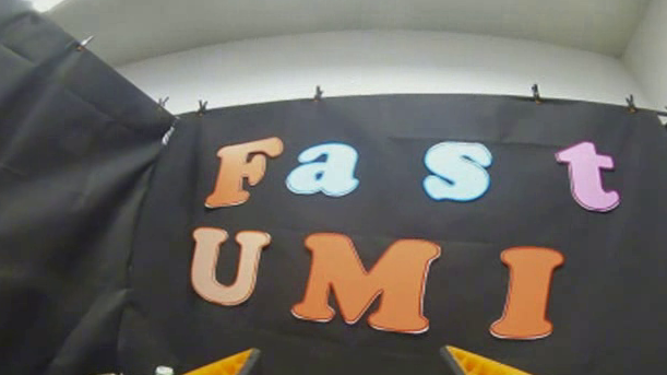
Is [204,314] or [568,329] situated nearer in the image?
[568,329]

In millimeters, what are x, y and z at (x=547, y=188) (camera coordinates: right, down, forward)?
(565, -12, 830)

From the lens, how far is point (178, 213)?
1170 millimetres

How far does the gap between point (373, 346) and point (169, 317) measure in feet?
2.286

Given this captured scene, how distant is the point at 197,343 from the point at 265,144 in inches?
30.12

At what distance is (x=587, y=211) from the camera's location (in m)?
0.771

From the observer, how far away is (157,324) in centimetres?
103.1

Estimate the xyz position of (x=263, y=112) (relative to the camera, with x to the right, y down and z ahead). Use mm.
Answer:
(-249, -311, 1234)

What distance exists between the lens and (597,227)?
2.447 ft

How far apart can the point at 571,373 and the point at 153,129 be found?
1675mm

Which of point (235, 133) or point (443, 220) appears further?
point (235, 133)

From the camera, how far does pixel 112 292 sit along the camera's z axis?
3.540 feet

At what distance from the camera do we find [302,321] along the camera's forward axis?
2.882 feet

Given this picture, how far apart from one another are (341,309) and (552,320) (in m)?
0.544

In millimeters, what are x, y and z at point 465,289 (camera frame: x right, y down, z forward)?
(320, 277, 790)

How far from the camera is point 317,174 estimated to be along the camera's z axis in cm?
105.8

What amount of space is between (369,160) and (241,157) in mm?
436

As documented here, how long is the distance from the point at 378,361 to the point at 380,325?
4.25 inches

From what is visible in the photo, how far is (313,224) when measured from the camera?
0.984 meters

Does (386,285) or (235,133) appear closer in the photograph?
(386,285)

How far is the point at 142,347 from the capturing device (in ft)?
3.304
